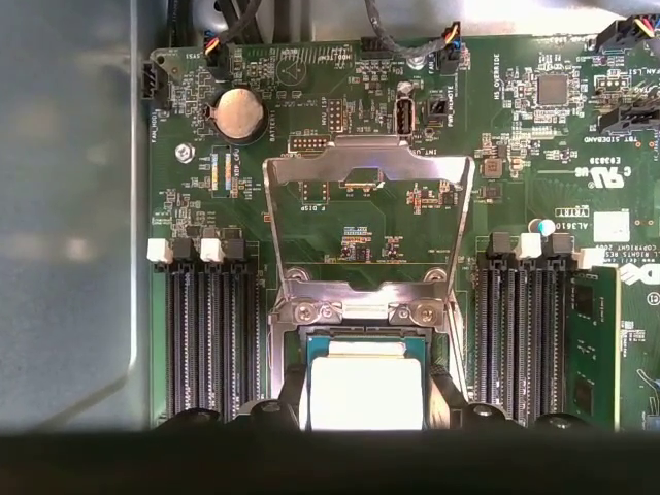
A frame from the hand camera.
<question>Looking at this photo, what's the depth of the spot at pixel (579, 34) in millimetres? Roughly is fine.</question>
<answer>about 155 mm</answer>
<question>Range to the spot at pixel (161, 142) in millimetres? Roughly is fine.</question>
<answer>about 168 mm</answer>
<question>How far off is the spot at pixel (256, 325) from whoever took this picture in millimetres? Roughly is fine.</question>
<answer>about 164 mm</answer>
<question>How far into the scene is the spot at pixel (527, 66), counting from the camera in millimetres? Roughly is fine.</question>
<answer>about 157 mm</answer>
